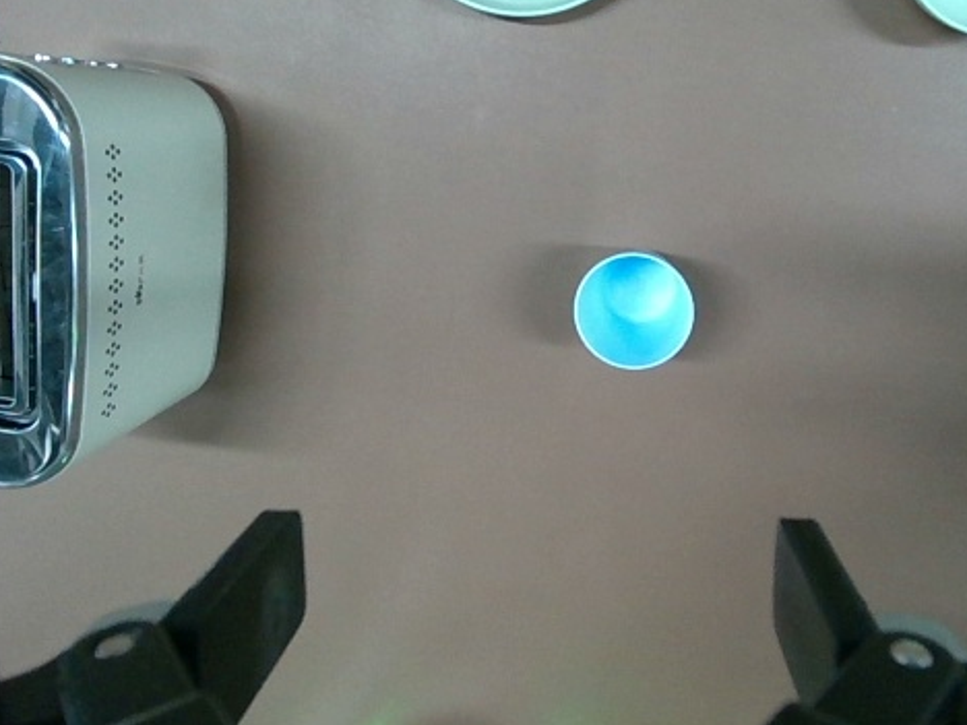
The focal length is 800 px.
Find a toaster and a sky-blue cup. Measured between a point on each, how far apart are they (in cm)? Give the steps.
Toaster: pixel (73, 172), depth ≈ 43.4 cm
Sky-blue cup: pixel (633, 300), depth ≈ 59.7 cm
Offset in the image plane ≈ 32.4 cm
Depth offset = 59.7 - 43.4 = 16.3 cm
Total distance = sqrt(offset in the image plane^2 + depth offset^2) = sqrt(32.4^2 + 16.3^2) = 36.3 cm
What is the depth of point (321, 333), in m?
0.627
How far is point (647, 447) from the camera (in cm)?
62.3
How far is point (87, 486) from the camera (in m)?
0.664
